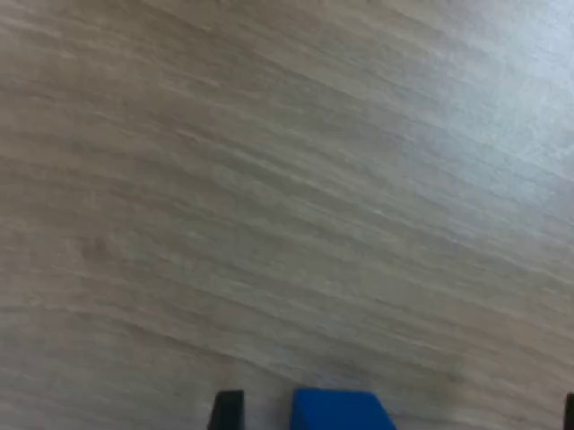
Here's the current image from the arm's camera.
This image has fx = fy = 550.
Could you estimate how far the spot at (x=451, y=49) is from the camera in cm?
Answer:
15 centimeters
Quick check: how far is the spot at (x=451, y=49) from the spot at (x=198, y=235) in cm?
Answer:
9 centimeters
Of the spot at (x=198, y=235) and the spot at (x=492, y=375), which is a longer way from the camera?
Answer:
the spot at (x=492, y=375)
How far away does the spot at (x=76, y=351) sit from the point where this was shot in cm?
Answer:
15 centimeters
